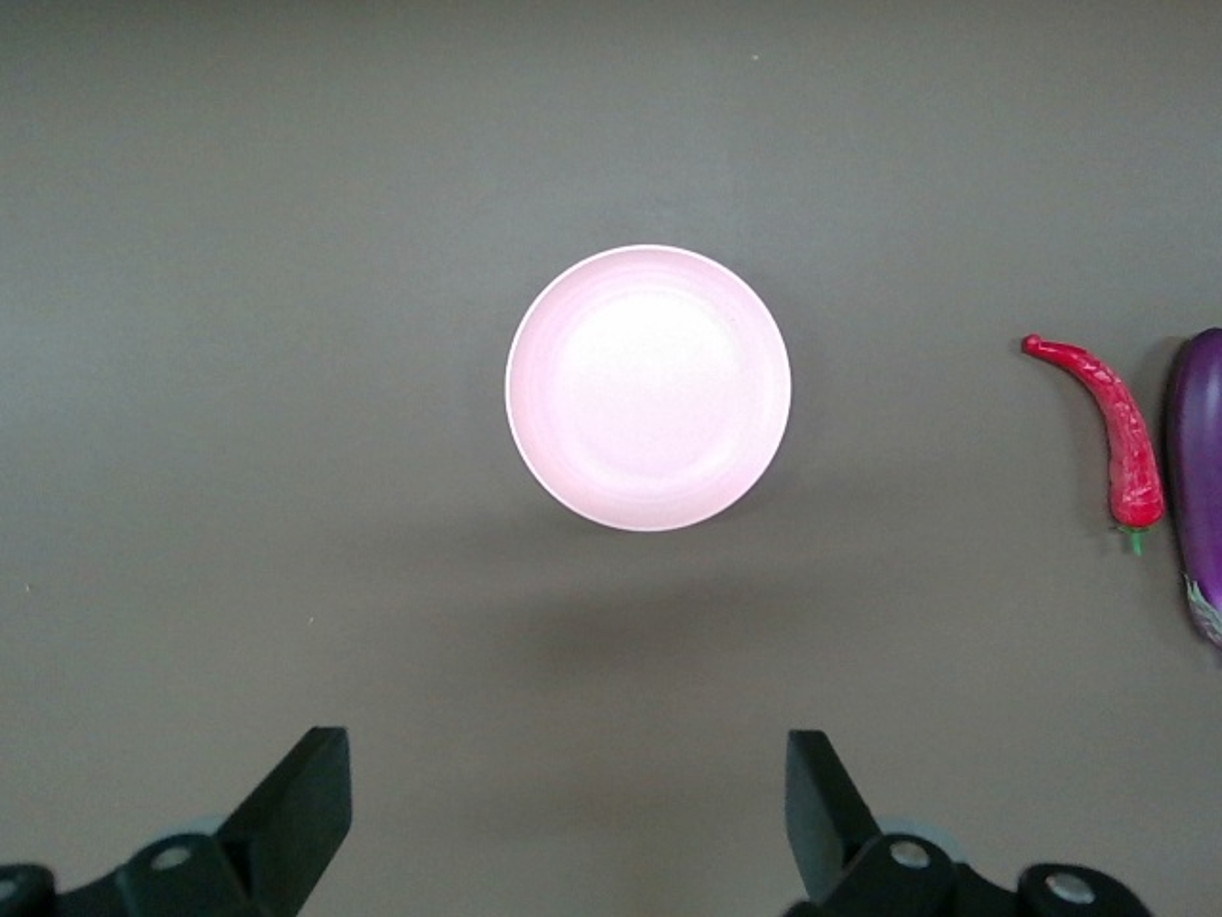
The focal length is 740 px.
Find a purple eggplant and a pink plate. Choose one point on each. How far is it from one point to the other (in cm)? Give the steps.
Purple eggplant: pixel (1194, 409), depth ≈ 49.9 cm
Pink plate: pixel (646, 377), depth ≈ 52.5 cm
Offset across the image ≈ 37.3 cm
Depth offset = 52.5 - 49.9 = 2.6 cm
Total distance = √(offset across the image² + depth offset²) = √(37.3² + 2.6²) = 37.4 cm
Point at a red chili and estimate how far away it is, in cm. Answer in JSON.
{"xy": [1135, 495], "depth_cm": 51.4}
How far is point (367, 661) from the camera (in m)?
0.567
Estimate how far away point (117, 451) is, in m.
0.551
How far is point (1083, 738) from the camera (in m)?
0.560
